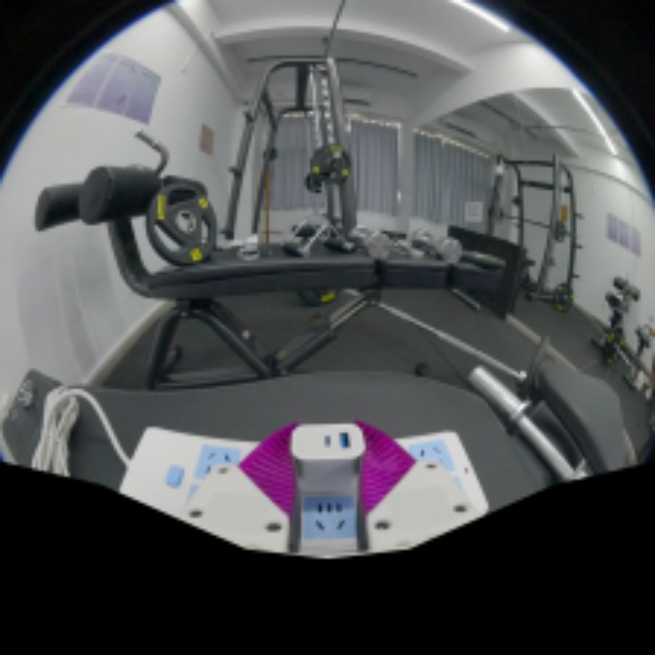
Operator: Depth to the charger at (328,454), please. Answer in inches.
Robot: It's roughly 5.3 inches from the lens.
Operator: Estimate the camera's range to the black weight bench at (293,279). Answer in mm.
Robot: About 636 millimeters from the camera.
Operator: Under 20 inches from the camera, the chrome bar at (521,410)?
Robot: yes
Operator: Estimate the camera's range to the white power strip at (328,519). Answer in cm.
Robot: Depth: 13.7 centimeters.
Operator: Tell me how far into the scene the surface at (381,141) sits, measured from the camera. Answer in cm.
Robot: The camera is 347.2 centimeters from the surface at (381,141).
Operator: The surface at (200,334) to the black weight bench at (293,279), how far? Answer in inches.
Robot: Around 44.4 inches, point to point.
